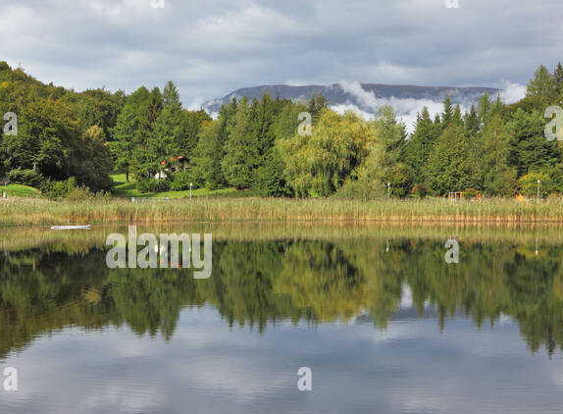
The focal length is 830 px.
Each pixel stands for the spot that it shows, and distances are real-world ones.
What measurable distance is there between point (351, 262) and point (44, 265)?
41.5 ft

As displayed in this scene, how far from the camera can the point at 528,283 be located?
27927 millimetres

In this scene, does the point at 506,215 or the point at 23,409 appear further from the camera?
the point at 506,215

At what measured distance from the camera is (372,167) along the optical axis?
79.9 metres

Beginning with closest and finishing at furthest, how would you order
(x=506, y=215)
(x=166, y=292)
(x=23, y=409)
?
(x=23, y=409) → (x=166, y=292) → (x=506, y=215)

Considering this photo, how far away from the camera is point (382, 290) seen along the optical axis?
2561cm

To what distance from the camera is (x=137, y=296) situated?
23.5m

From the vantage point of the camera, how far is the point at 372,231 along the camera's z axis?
194 ft

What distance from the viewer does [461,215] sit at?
66.3 m

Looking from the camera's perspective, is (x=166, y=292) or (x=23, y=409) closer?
(x=23, y=409)

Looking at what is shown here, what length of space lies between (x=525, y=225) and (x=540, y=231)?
540cm

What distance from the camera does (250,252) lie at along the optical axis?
39.8m

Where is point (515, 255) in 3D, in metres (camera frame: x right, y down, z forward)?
(10.27, 2.29, 38.86)

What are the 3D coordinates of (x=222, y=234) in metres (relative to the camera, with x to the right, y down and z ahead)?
(-3.91, 1.85, 54.02)

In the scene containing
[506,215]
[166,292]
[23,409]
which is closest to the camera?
[23,409]

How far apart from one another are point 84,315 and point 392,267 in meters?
16.0

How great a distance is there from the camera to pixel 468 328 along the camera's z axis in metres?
19.1

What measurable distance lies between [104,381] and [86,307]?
8.76 m

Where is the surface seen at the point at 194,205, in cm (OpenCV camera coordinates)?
(-702, -9, 6661)

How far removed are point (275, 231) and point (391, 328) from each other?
39.5m

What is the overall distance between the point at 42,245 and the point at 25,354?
98.3 feet

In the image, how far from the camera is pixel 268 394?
40.2 feet
